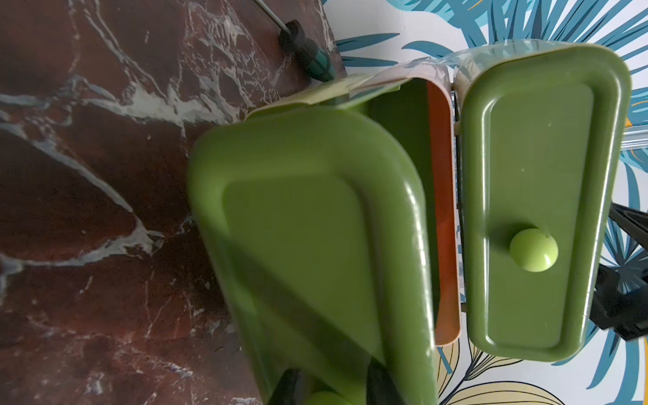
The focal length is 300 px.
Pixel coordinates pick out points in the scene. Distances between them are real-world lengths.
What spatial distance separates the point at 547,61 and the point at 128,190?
20.3 centimetres

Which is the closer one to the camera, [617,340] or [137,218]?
[137,218]

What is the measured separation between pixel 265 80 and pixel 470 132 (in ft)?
0.61

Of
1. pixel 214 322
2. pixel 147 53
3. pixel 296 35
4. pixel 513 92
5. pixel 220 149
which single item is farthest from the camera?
pixel 296 35

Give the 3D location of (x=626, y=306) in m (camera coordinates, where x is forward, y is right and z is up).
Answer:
(0.283, 0.301, -0.097)

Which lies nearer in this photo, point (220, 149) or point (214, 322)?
point (220, 149)

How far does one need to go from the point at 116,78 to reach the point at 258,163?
12.0cm

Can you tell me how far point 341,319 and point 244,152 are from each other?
0.159ft

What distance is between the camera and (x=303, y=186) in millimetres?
71

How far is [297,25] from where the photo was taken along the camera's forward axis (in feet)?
0.95

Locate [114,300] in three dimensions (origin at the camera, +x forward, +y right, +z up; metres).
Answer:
(0.137, -0.095, -0.042)

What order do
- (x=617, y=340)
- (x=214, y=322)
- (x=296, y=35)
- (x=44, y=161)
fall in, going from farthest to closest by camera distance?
1. (x=617, y=340)
2. (x=296, y=35)
3. (x=214, y=322)
4. (x=44, y=161)

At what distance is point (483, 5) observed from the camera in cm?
42.7

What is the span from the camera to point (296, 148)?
0.07 m

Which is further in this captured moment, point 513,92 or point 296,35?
point 296,35

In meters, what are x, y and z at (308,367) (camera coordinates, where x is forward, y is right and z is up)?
(0.091, -0.005, -0.048)

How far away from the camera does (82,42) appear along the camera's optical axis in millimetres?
134

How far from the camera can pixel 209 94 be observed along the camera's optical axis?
0.20 meters

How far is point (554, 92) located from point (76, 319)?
225mm

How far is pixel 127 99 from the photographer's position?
150 mm

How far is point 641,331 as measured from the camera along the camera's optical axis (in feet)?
0.90

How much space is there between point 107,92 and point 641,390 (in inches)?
30.77

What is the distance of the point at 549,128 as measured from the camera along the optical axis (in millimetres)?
140
